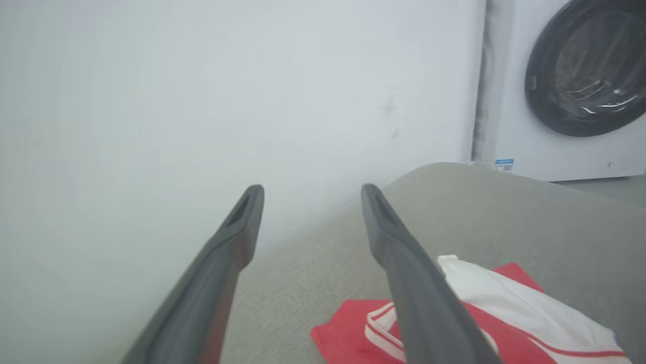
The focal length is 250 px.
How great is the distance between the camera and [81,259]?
0.391 metres

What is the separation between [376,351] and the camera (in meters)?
0.220

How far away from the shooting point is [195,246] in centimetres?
49.3

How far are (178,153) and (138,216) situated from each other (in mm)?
130

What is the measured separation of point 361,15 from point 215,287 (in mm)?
679

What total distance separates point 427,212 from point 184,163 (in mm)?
448

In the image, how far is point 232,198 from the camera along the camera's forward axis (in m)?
0.513

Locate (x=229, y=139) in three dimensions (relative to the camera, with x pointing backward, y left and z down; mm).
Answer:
(-483, 179, -68)

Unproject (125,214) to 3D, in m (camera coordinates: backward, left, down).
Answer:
(-0.413, 0.335, 0.069)

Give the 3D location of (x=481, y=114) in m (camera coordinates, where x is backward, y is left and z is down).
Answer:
(-1.018, -0.675, -0.250)

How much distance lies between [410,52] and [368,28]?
6.97 inches

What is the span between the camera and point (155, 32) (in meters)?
0.381

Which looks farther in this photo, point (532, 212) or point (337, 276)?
point (532, 212)

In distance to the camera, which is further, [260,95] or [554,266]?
[260,95]

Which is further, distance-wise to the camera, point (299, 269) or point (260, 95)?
point (260, 95)

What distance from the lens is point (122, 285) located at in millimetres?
435

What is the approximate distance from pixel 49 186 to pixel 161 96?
21.1cm

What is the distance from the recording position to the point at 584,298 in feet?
0.839

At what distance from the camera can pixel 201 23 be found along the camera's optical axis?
0.412 m

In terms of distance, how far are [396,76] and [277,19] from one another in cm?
37.4

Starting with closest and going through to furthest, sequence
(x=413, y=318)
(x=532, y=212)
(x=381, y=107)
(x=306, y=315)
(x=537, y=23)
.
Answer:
1. (x=413, y=318)
2. (x=306, y=315)
3. (x=532, y=212)
4. (x=381, y=107)
5. (x=537, y=23)

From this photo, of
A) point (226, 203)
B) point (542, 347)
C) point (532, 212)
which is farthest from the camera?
point (226, 203)

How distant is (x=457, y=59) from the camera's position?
2.796ft
